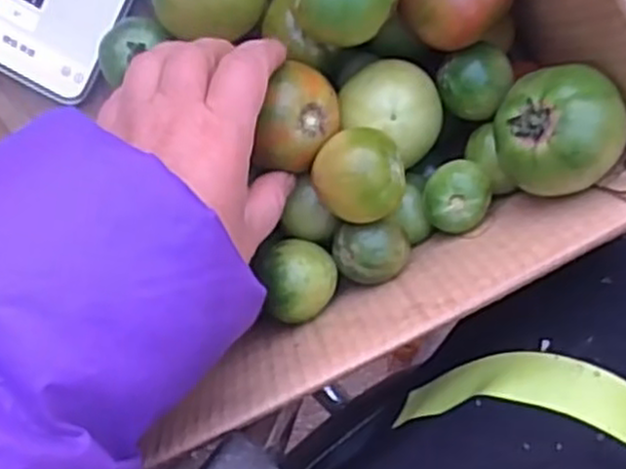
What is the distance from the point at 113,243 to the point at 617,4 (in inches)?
8.50

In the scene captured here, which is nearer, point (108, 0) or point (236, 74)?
point (236, 74)

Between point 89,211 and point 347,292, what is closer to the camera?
point 89,211

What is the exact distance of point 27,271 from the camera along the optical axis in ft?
0.812

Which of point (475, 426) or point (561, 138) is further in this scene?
point (475, 426)

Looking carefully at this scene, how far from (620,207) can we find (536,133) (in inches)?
1.90

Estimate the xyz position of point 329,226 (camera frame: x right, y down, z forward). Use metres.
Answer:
(0.008, -0.004, 0.386)

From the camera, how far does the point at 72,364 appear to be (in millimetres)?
250

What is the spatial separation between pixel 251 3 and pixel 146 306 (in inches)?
7.63

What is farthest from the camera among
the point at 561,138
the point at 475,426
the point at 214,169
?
the point at 475,426

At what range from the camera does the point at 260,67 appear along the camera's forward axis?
32.6 centimetres

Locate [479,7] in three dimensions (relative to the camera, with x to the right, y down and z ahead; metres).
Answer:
(0.076, -0.103, 0.359)

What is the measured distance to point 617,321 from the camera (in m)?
0.381

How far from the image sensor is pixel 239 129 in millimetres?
313

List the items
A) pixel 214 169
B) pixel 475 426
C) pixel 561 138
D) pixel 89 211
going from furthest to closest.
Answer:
pixel 475 426 → pixel 561 138 → pixel 214 169 → pixel 89 211

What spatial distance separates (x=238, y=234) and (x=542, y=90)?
14.8 centimetres

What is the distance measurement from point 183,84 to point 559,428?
0.235 m

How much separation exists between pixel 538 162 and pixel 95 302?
200 mm

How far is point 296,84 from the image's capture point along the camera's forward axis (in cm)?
35.4

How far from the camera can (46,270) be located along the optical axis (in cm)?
25.0

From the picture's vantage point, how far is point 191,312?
275mm

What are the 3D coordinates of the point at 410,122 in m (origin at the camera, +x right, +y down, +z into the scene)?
(0.047, -0.054, 0.373)

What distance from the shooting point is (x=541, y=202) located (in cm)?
37.0
